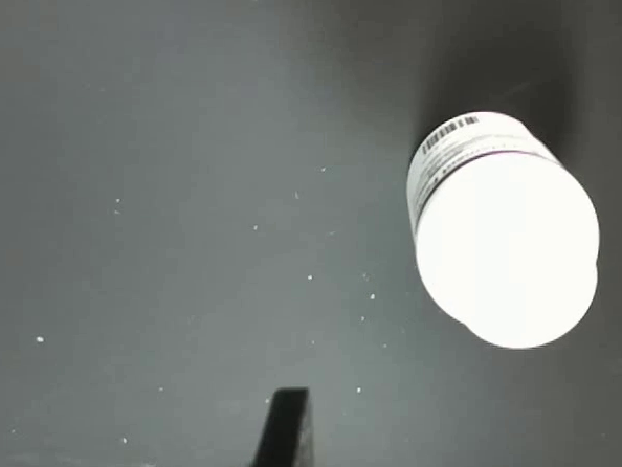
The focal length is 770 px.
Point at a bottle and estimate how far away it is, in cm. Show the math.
Position in the image: (503, 216)
Edges: (415, 243), (596, 215)
Apparent size = √((596 − 415)² + (243 − 215)²) = 183 px
Real size ≈ 5.1 cm
Distance = focal length × real size / apparent size = 770 × 5.1 / 183 = 21.5 cm
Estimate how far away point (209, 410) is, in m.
0.347
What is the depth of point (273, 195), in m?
0.303
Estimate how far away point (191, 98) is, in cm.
28.6
